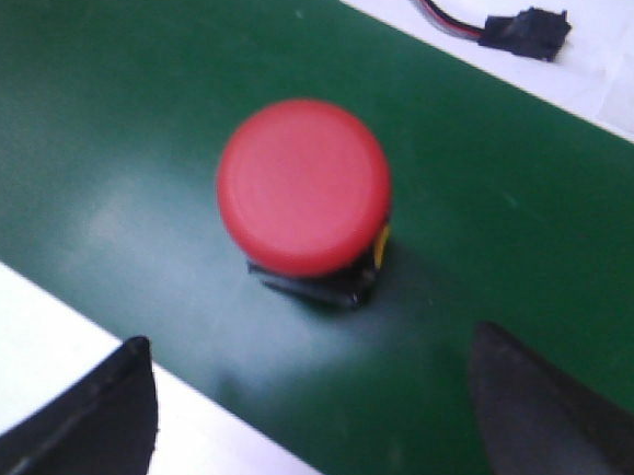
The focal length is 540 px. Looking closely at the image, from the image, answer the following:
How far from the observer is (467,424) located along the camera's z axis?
6.75 inches

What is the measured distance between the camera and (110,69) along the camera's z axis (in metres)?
0.205

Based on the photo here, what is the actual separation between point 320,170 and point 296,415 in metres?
0.099

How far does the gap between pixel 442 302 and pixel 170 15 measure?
0.493ft

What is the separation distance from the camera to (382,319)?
180mm

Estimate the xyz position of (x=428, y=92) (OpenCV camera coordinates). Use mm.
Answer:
(41, -53, 198)

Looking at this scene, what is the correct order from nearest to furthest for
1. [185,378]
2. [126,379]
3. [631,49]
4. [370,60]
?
[126,379]
[185,378]
[370,60]
[631,49]

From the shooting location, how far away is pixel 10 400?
0.247 metres

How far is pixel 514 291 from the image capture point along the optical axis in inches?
7.11

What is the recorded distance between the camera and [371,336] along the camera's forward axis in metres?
0.179

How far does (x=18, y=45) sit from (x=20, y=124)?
0.113ft

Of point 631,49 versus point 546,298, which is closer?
point 546,298

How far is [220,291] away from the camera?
18.3cm

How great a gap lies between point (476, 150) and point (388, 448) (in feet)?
0.344

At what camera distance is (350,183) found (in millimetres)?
102

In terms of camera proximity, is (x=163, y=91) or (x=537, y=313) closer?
(x=537, y=313)

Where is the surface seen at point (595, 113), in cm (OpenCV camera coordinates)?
(13.8, -6.2, 27.1)

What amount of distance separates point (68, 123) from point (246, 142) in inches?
4.94

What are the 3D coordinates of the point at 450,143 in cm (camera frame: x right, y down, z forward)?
(4.8, -3.4, 19.4)

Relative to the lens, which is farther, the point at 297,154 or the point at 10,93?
the point at 10,93

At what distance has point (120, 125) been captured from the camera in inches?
7.86

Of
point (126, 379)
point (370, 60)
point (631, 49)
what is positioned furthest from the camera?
point (631, 49)

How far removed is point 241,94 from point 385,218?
11.4cm
